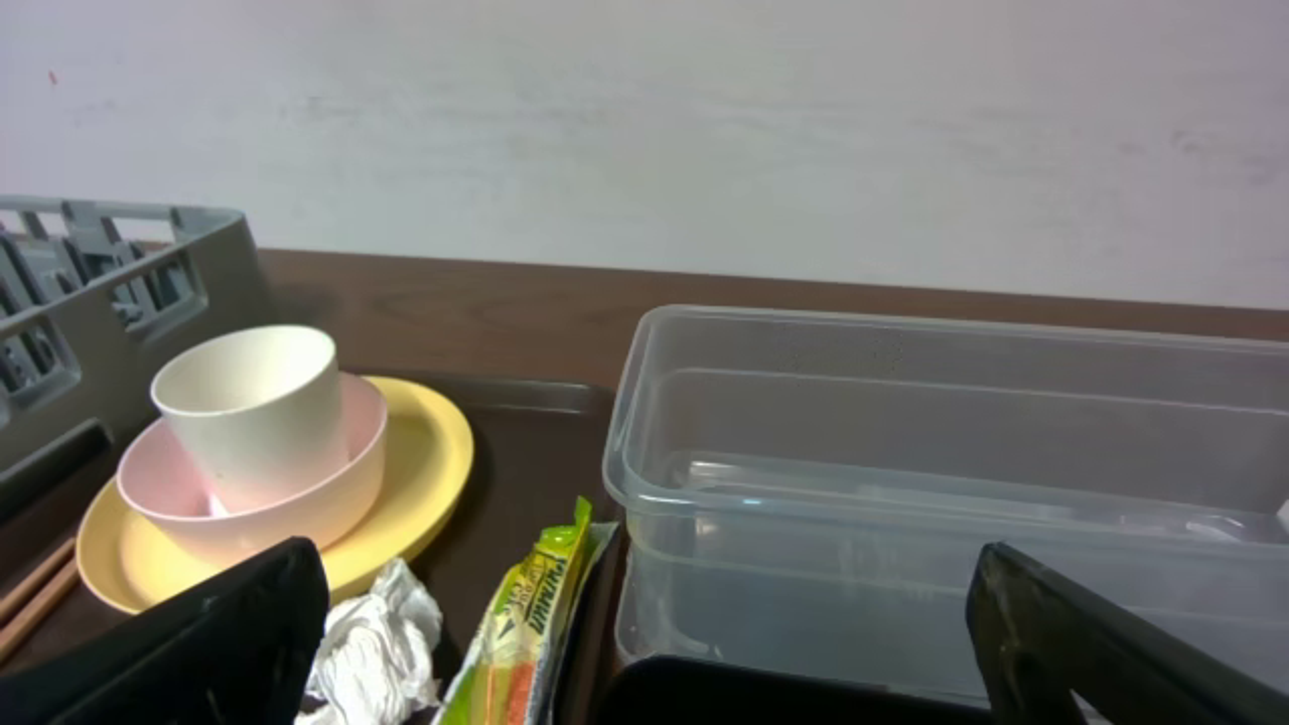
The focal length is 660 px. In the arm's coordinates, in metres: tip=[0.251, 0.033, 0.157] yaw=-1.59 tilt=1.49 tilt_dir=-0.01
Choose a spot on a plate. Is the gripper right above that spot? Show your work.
Plate: at (135, 566)
Spot straight below the gripper: below the picture
Error right in the picture ≈ -0.244 m
Error up in the picture ≈ 0.149 m
Picture right, in the arm's axes = (cos(yaw), sin(yaw)) = (cos(-1.59), sin(-1.59)) = (-0.019, -1.000)
Picture up, in the arm's axes = (-sin(yaw), cos(yaw)) = (1.000, -0.019)
Move = error right × picture right + error up × picture up = -0.244 × (-0.019, -1.000) + 0.149 × (1.000, -0.019) = (0.154, 0.241) m
Target = tip + move = (0.251, 0.033) + (0.154, 0.241) = (0.405, 0.274) m
Length of the move = √(0.154² + 0.241²) = 0.286 m
Lined up (within 0.02 m)? 0.286 ≥ 0.02, so no
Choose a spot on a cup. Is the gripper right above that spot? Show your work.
Cup: at (266, 444)
Spot straight below the gripper: below the picture
Error right in the picture ≈ -0.166 m
Error up in the picture ≈ 0.161 m
Picture right, in the arm's axes = (cos(yaw), sin(yaw)) = (cos(-1.59), sin(-1.59)) = (-0.019, -1.000)
Picture up, in the arm's axes = (-sin(yaw), cos(yaw)) = (1.000, -0.019)
Move = error right × picture right + error up × picture up = -0.166 × (-0.019, -1.000) + 0.161 × (1.000, -0.019) = (0.164, 0.163) m
Target = tip + move = (0.251, 0.033) + (0.164, 0.163) = (0.415, 0.196) m
Length of the move = √(0.164² + 0.163²) = 0.231 m
Lined up (within 0.02 m)? 0.231 ≥ 0.02, so no
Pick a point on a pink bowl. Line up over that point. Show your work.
Pink bowl: at (158, 480)
Spot straight below the gripper: below the picture
Error right in the picture ≈ -0.230 m
Error up in the picture ≈ 0.168 m
Picture right, in the arm's axes = (cos(yaw), sin(yaw)) = (cos(-1.59), sin(-1.59)) = (-0.019, -1.000)
Picture up, in the arm's axes = (-sin(yaw), cos(yaw)) = (1.000, -0.019)
Move = error right × picture right + error up × picture up = -0.230 × (-0.019, -1.000) + 0.168 × (1.000, -0.019) = (0.172, 0.227) m
Target = tip + move = (0.251, 0.033) + (0.172, 0.227) = (0.423, 0.260) m
Length of the move = √(0.172² + 0.227²) = 0.285 m
Lined up before moving (within 0.02 m)? 0.285 ≥ 0.02, so no
